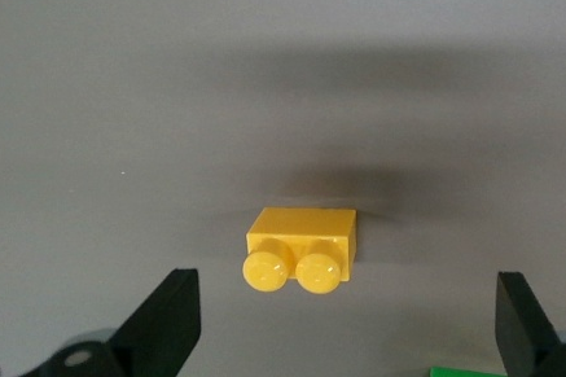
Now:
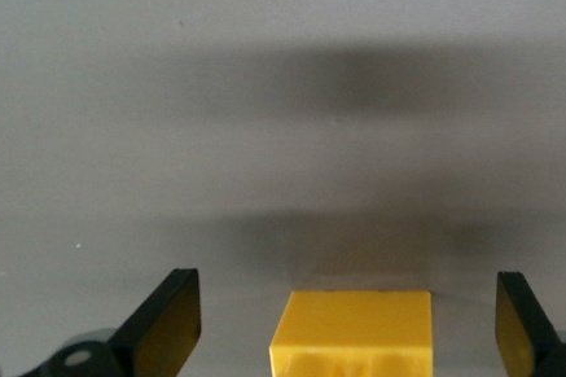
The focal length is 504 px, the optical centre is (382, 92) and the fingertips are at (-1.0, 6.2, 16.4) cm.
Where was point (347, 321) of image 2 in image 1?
[298, 222]
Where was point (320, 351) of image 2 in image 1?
[279, 237]
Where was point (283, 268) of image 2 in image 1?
[260, 191]
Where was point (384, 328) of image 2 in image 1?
[321, 226]
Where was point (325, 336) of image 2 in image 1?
[283, 229]
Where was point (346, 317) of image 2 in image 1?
[298, 220]
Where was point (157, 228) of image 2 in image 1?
[179, 163]
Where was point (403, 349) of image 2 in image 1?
[331, 237]
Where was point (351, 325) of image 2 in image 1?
[300, 224]
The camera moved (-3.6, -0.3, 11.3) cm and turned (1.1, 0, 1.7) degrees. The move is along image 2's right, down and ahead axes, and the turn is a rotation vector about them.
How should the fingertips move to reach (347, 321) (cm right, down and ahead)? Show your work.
In image 1: (298, 222)
Lens distortion: small
Corrected for the turn = (298, 222) rotated by (-1.1, 0, -1.7) degrees = (302, 235)
Shift in y = 235 − 321 = -86 px
Pixels from centre = 235 − 92 = 143 px
Depth = (focal length × move down − pixels from centre × move ahead) ÷ shift = (504 × (-0.3) − 143 × 11.3) ÷ (-86) = (-151.2 − 1615.9) ÷ (-86) = -1767.1 ÷ (-86) = 20.5 cm
Right of the camera = (x − centre x) × depth ÷ focal length = (347 − 382) × 20.5 ÷ 504 = -1.4 cm
Down from the camera = (y − centre y) × depth ÷ focal length = (321 − 92) × 20.5 ÷ 504 = 9.3 cm
Offset = (right, down, depth) − fingertips = (-1.4, 9.3, 20.5) − (-1.0, 6.2, 16.4) = (-0.4, 3.1, 4.1) cm
Between the fingers? no
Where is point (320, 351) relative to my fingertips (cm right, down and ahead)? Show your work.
In image 1: (279, 237)
Lens distortion: small
Corrected for the turn = (279, 237) rotated by (-1.1, 0, -1.7) degrees = (283, 251)
Shift in y = 251 − 351 = -100 px
Pixels from centre = 251 − 92 = 159 px
Depth = (focal length × move down − pixels from centre × move ahead) ÷ shift = (504 × (-0.3) − 159 × 11.3) ÷ (-100) = (-151.2 − 1796.7) ÷ (-100) = -1947.9 ÷ (-100) = 19.5 cm
Right of the camera = (x − centre x) × depth ÷ focal length = (320 − 382) × 19.5 ÷ 504 = -2.4 cm
Down from the camera = (y − centre y) × depth ÷ focal length = (351 − 92) × 19.5 ÷ 504 = 10.0 cm
Offset = (right, down, depth) − fingertips = (-2.4, 10.0, 19.5) − (-1.0, 6.2, 16.4) = (-1.4, 3.8, 3.1) cm
Between the fingers? no
